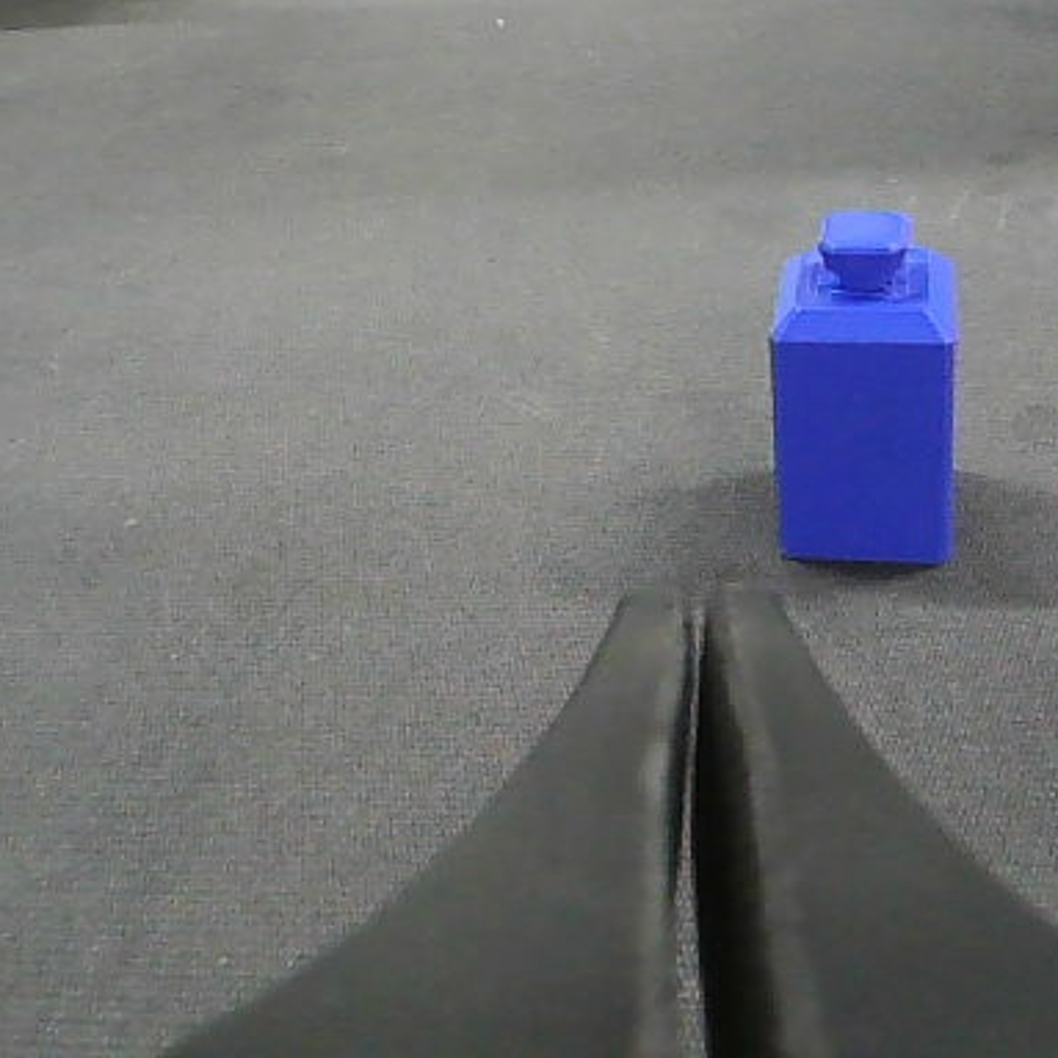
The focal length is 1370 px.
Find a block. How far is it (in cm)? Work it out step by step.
Location: (866, 404)
Edges: (864, 211), (864, 562)
Apparent span = 562 − 211 = 351 px
Actual span ≈ 9.3 cm
Distance from the camera = focal length × actual span ÷ apparent span = 1370 × 9.3 ÷ 351 = 36.3 cm
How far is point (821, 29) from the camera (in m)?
0.79
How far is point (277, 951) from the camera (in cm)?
27.6
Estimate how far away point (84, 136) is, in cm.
70.9
